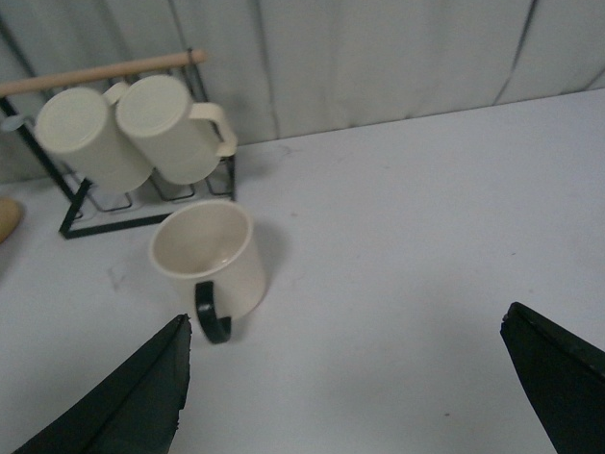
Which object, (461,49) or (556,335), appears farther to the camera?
(461,49)

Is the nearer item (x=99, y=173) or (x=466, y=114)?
(x=99, y=173)

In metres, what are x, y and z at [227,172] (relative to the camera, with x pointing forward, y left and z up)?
(0.536, 0.105, 0.076)

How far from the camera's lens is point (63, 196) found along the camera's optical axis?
0.56 metres

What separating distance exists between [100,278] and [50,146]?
15.4 cm

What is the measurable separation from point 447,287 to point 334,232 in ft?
0.45

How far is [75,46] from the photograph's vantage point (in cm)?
43.7

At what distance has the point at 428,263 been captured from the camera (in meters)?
0.40

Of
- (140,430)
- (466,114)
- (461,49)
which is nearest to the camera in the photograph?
(140,430)

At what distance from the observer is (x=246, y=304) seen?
14.49 inches

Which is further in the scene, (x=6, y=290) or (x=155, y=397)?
(x=6, y=290)

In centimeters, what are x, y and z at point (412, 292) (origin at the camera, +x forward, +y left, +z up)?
(37.8, -10.8, -6.5)

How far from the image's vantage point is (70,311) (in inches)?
16.00

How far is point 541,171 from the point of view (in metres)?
0.48

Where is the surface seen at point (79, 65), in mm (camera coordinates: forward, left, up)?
(452, 266, 192)

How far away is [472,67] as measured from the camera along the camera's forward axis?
0.53 meters

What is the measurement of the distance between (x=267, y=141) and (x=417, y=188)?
0.24 m

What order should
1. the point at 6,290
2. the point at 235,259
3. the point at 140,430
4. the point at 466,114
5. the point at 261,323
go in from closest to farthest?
the point at 140,430 → the point at 235,259 → the point at 261,323 → the point at 6,290 → the point at 466,114

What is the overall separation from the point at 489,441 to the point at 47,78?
527 millimetres

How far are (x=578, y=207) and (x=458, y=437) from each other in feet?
1.01

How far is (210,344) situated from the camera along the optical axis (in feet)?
1.19

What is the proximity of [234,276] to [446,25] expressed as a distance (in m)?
0.41

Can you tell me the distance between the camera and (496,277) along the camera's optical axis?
0.38 m
